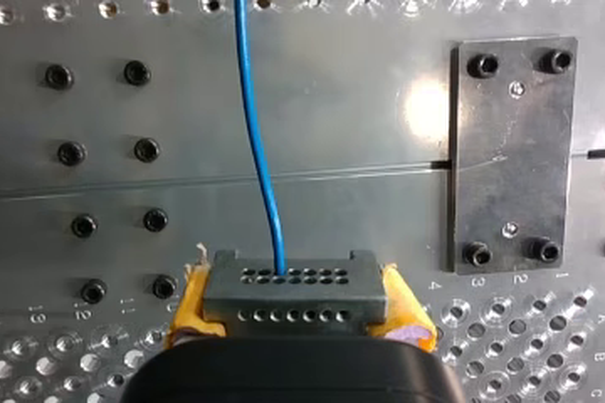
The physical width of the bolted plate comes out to 2 inches.
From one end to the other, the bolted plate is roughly 4 inches.
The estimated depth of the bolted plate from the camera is 9 inches.
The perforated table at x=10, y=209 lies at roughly 8 inches from the camera.
